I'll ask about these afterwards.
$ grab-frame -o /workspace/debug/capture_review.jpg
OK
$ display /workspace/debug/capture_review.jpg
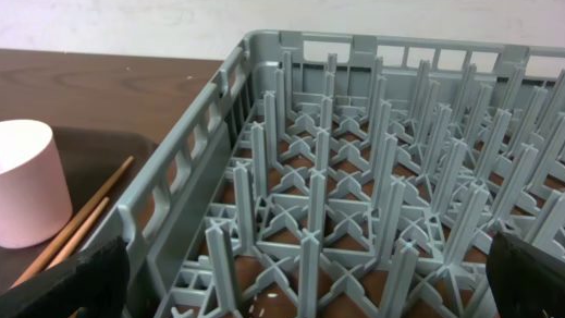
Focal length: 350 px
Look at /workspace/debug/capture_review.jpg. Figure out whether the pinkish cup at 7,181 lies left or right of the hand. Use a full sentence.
The pinkish cup at 7,181 lies to the gripper's left.
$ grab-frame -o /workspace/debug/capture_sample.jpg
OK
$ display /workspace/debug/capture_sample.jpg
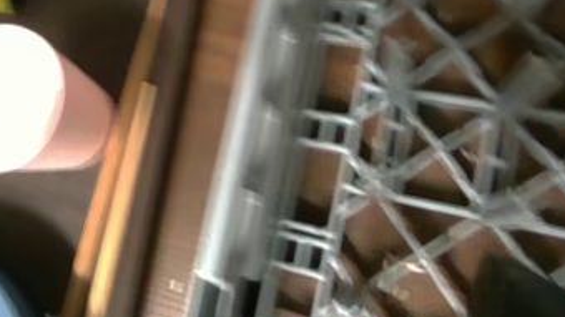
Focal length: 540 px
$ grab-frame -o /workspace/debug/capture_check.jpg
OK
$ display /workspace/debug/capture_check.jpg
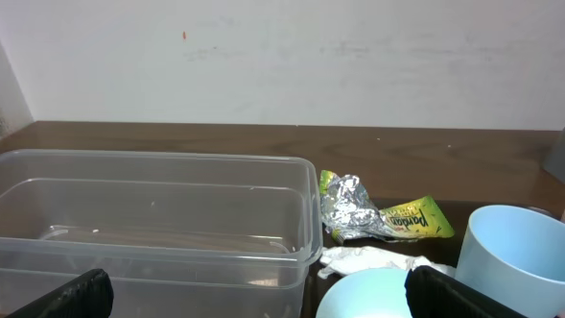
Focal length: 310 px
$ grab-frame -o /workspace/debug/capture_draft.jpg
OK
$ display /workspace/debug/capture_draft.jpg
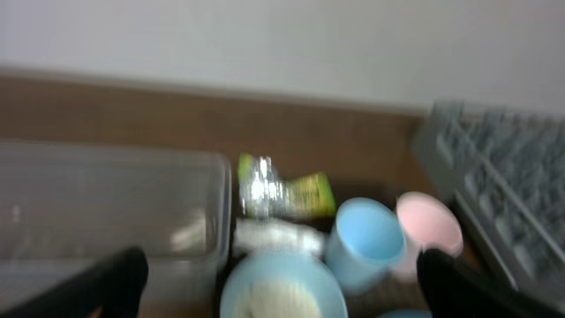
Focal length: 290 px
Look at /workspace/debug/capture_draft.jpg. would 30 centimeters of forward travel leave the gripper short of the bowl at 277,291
No
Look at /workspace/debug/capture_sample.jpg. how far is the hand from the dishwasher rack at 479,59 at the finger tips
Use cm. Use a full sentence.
Measured at the fingertips, my distance to the dishwasher rack at 479,59 is 24.4 centimeters.
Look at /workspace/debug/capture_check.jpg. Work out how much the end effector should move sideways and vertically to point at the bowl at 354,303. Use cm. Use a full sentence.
Aiming the tool tip at the bowl at 354,303 without moving forward requires 7.4 centimeters to the right and 12.5 centimeters down.
